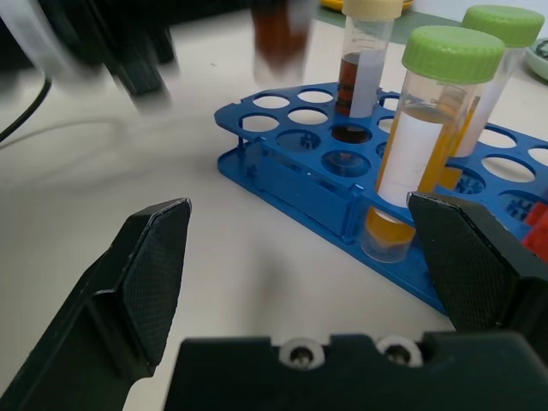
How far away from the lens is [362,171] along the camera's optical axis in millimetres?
193

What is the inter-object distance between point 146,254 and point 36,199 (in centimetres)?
20.1

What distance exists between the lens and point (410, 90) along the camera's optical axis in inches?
5.41

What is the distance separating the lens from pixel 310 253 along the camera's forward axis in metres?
0.198

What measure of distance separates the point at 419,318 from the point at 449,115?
98 millimetres

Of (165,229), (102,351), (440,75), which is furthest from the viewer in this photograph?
(440,75)

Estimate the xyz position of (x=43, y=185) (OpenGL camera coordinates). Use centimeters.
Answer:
(-15.7, 1.3, -23.3)

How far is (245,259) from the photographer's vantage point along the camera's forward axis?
0.193 meters

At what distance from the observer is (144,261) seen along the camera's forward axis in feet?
0.227

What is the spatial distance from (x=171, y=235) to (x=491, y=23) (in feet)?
0.575

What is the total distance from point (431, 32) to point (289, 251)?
127 millimetres

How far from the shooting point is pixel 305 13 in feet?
0.457

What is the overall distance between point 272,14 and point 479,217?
0.361 feet

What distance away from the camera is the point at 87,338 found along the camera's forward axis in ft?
0.190

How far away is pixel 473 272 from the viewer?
0.072 meters

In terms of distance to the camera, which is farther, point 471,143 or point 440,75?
point 471,143

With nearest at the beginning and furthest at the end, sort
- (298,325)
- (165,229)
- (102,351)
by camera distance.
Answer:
(102,351) < (165,229) < (298,325)

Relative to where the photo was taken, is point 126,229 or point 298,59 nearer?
point 126,229

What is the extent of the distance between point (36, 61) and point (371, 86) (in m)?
0.184

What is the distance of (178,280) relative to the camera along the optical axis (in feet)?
0.293

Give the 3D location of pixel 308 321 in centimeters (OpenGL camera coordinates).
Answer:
(1.8, -5.6, -16.3)

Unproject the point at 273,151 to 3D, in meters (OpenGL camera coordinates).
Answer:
(0.002, 0.031, -0.202)

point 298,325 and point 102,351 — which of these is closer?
point 102,351
